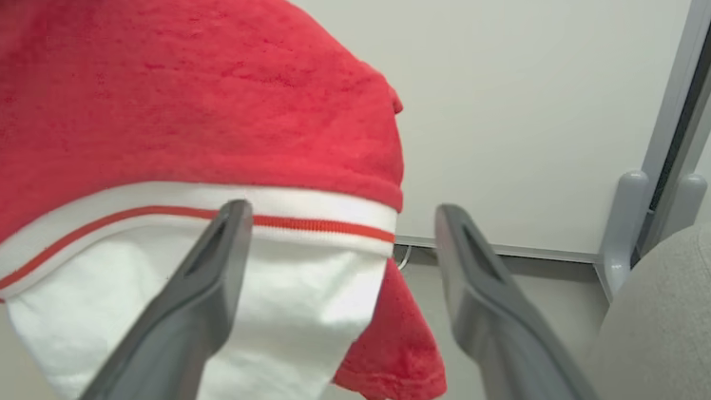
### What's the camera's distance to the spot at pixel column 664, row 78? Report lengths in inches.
24.4 inches

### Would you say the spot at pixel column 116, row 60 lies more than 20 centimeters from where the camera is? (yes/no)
no

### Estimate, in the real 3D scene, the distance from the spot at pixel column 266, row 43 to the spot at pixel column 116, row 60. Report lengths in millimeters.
41 millimeters

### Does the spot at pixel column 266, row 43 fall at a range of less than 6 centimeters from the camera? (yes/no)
no

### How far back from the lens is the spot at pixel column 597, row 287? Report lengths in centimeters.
83.1 centimeters

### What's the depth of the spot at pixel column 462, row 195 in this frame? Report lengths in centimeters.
77.4 centimeters

